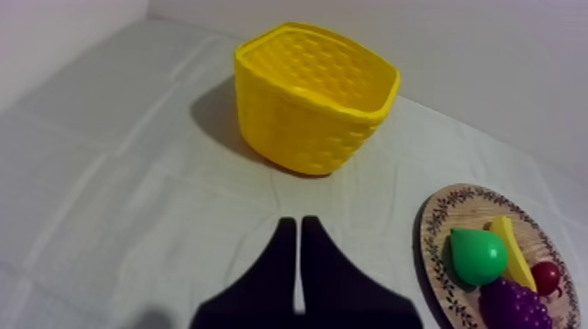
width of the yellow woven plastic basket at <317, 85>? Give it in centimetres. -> 17.5 centimetres
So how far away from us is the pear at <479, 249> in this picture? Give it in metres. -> 0.344 metres
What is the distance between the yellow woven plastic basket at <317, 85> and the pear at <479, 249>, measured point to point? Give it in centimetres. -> 36.3 centimetres
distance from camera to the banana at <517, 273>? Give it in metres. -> 0.356 metres
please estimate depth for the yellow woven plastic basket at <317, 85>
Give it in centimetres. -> 55.8 centimetres
